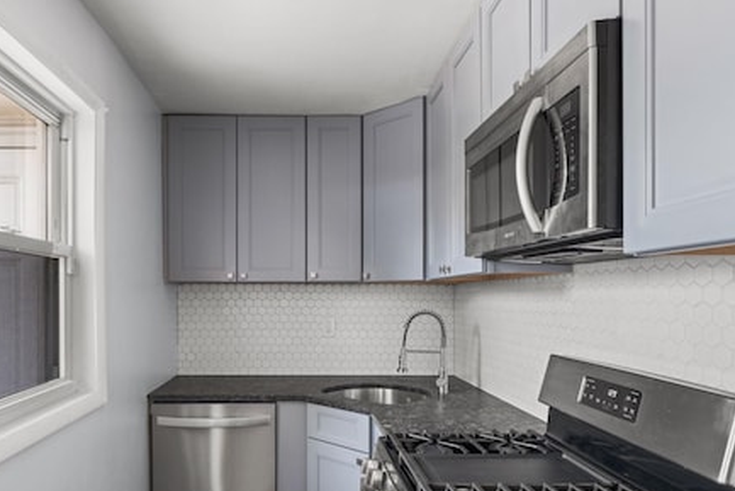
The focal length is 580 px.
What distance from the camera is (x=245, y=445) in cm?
275

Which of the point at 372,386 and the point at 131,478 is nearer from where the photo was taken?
the point at 131,478

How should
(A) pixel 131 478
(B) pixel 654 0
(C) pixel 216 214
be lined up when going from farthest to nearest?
1. (C) pixel 216 214
2. (A) pixel 131 478
3. (B) pixel 654 0

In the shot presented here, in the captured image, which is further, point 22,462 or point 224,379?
point 224,379

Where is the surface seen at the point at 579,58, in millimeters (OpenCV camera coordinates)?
(406, -359, 1190)

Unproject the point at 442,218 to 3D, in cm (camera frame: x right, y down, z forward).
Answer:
(32, -12, 261)

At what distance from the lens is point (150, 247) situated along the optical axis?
2798mm

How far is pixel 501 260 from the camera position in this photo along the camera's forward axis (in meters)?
1.98

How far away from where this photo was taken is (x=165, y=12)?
2.04 meters

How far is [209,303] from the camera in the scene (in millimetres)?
3321

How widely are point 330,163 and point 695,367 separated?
2201 mm

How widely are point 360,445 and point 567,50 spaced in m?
1.85

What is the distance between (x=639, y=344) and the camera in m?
1.59

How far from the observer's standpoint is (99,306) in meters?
2.05

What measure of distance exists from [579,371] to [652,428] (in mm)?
397

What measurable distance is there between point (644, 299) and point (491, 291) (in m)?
1.23

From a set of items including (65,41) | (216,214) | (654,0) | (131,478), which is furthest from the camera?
(216,214)

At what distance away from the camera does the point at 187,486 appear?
8.95 feet

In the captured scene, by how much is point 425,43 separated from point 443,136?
0.40 m

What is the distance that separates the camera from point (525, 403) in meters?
2.33

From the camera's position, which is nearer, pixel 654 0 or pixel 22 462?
pixel 654 0

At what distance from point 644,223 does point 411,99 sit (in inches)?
82.1

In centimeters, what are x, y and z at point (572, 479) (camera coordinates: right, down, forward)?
(53, 61, 153)
